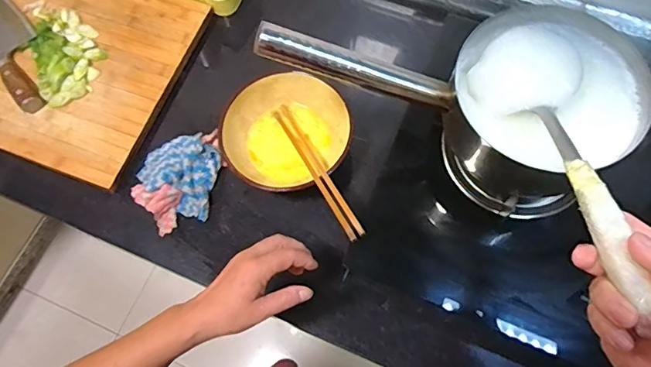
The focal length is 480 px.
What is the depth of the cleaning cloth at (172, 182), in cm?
68.1
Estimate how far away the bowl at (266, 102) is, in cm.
66.8
